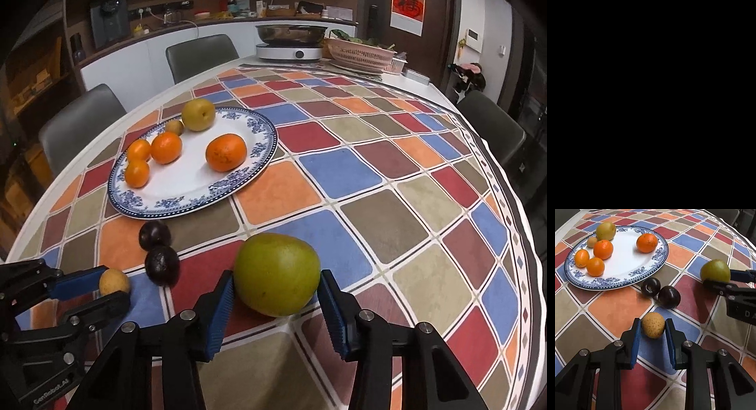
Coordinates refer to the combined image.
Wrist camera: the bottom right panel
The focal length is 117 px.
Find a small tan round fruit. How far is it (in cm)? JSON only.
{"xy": [653, 329], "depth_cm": 11.1}
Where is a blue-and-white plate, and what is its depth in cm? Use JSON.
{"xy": [616, 284], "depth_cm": 15.9}
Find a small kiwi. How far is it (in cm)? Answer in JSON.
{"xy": [592, 242], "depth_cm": 21.9}
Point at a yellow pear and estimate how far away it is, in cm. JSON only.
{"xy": [606, 231], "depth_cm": 22.2}
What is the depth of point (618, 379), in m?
0.050
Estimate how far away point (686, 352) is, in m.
0.070
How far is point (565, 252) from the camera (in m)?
0.233
